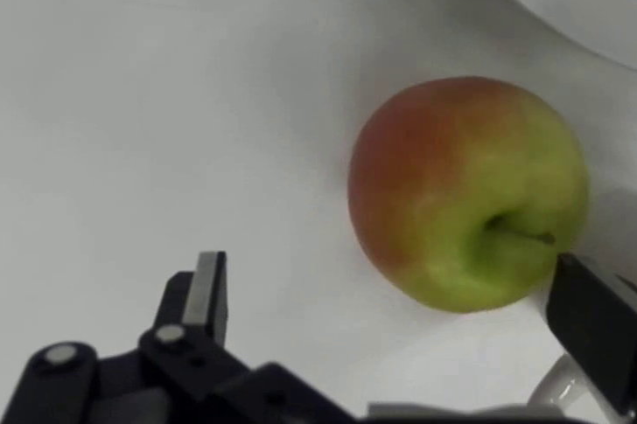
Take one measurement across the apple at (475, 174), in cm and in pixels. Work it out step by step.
Actual size ≈ 6.3 cm
Endpoints: (395, 285), (534, 94)
Size in pixels = √((534 − 395)² + (285 − 94)²) = 236 px
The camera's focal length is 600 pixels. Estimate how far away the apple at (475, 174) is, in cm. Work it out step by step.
Distance from the camera = focal length × actual size / size in pixels = 600 × 6.3 / 236 = 16.0 cm
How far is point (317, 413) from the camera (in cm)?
8.7
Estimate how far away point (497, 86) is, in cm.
16.1
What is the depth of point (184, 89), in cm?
19.8
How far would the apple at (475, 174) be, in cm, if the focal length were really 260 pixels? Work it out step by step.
Distance from the camera = focal length × actual size / size in pixels = 260 × 6.3 / 236 = 6.9 cm
